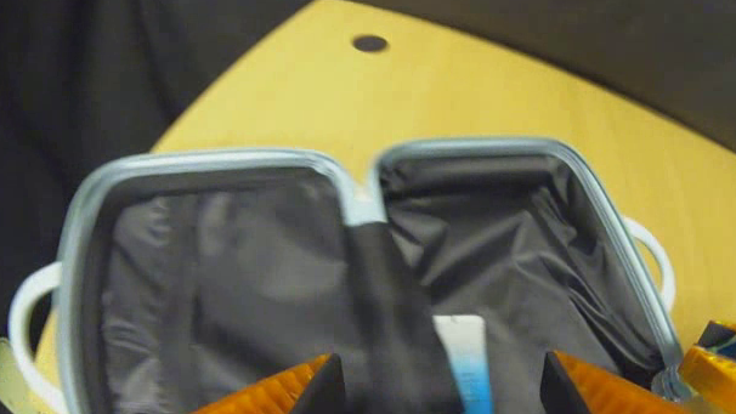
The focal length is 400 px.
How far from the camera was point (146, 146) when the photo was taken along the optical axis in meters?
0.788

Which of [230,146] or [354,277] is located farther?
[230,146]

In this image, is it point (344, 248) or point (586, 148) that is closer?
point (344, 248)

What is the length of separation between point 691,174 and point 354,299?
59.7 cm

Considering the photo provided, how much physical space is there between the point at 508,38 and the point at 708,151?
0.471m

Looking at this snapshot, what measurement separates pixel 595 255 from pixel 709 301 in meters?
0.225

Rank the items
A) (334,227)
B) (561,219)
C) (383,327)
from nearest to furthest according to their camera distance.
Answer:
(383,327) → (334,227) → (561,219)

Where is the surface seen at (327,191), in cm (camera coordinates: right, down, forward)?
(-3.1, -1.3, 29.4)

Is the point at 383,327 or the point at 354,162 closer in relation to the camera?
the point at 383,327

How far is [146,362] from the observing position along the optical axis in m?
0.204

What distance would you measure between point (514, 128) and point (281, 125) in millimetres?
286

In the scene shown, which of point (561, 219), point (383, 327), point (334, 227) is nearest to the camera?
point (383, 327)

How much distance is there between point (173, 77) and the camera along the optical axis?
0.745 metres

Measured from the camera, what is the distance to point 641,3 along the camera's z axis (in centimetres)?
39.1

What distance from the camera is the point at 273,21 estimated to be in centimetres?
67.8

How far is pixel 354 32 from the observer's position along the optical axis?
0.544 m

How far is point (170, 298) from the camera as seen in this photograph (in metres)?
0.239

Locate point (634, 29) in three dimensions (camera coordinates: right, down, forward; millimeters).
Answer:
(393, -320, 436)

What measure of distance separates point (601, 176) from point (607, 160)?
0.043 metres

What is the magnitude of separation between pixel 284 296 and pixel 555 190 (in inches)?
11.24

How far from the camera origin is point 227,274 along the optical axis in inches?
10.08

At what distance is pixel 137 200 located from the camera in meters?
0.277

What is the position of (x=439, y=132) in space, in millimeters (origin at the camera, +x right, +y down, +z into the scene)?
(80, -97, 434)
